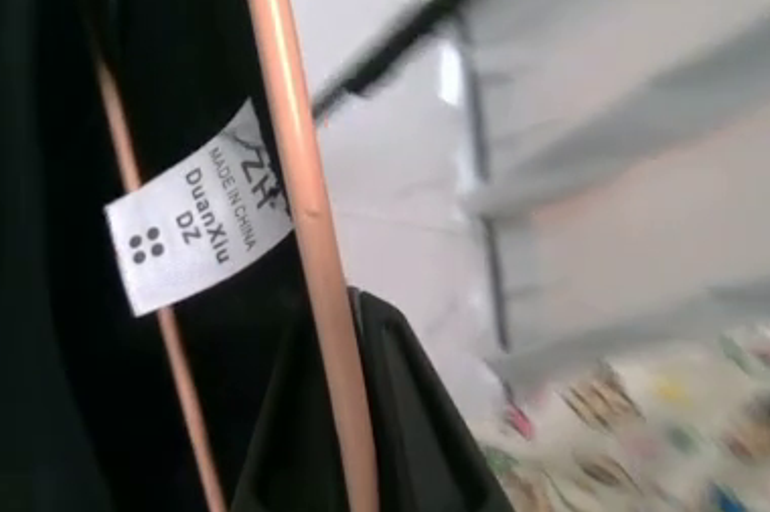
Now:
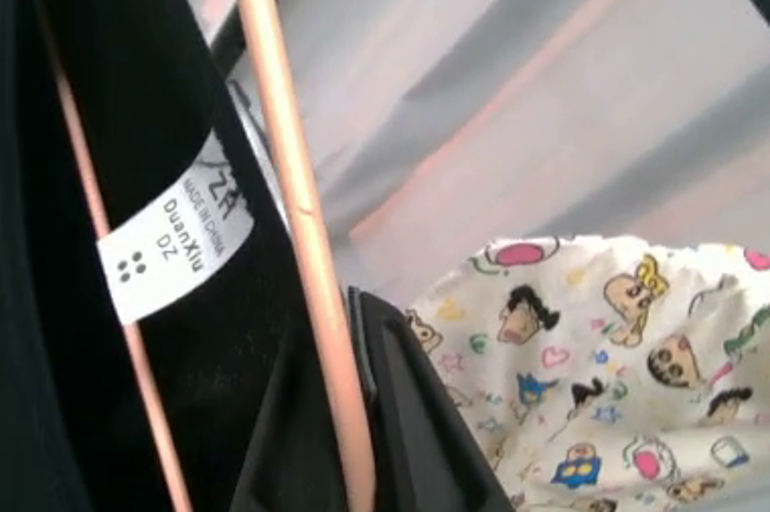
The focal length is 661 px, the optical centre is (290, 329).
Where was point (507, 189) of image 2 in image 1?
[747, 217]
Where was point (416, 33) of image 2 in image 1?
[702, 1]
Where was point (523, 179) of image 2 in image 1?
out of view
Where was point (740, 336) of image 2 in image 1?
out of view
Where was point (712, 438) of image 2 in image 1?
out of view
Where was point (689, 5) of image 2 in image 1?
out of view
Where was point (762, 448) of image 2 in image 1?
out of view
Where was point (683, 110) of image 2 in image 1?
out of view
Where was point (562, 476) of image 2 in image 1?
out of view
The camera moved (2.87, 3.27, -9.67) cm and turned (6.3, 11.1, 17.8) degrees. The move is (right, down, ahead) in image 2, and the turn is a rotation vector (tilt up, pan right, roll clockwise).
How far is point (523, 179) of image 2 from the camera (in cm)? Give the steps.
Match in image 1: out of view, so can't triangulate
Depth by eye ≈ 133.9 cm
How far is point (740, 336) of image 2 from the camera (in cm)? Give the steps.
Match in image 1: out of view, so can't triangulate
Depth by eye ≈ 50.3 cm
